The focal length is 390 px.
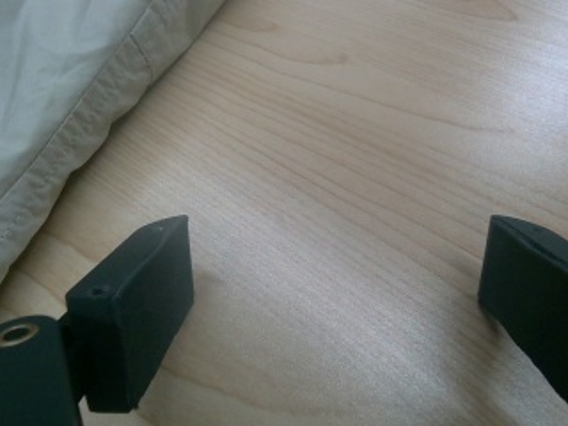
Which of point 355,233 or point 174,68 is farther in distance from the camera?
point 174,68

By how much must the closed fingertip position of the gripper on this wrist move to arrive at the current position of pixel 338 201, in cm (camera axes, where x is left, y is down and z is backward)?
(-0.2, -1.0, -0.5)

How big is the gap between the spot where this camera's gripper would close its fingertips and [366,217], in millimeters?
11

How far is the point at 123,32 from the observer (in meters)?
0.115

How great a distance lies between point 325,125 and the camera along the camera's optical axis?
13.1cm

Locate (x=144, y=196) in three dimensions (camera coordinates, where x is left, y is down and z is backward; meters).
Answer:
(0.042, -0.005, -0.120)

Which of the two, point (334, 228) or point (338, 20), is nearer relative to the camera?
point (334, 228)

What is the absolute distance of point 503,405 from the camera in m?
0.087

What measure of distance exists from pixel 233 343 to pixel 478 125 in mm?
106

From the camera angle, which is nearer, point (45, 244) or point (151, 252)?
point (151, 252)

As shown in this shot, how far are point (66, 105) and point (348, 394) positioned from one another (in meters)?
0.104

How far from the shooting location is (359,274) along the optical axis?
4.12 inches

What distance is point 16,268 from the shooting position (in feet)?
0.363

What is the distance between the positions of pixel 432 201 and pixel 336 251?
0.112 ft

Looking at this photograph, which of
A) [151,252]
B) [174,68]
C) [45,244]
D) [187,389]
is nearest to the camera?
[151,252]

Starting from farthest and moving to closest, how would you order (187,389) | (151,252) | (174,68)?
(174,68)
(187,389)
(151,252)

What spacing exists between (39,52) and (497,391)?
146mm

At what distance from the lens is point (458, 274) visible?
0.339 ft

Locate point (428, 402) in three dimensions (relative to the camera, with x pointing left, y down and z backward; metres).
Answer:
(-0.034, 0.044, -0.088)

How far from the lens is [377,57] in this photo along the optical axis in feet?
0.483

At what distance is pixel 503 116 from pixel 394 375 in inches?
3.79

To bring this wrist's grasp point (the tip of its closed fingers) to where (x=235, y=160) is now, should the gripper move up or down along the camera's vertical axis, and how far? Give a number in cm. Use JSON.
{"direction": "up", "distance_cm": 2.3}

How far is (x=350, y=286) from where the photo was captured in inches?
4.06

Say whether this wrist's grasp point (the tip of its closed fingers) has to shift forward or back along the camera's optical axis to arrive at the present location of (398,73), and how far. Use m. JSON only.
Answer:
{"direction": "forward", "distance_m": 0.031}

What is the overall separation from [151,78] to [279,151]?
5.1cm

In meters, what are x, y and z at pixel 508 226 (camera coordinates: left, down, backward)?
(-0.048, 0.003, -0.080)

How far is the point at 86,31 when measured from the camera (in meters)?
0.111
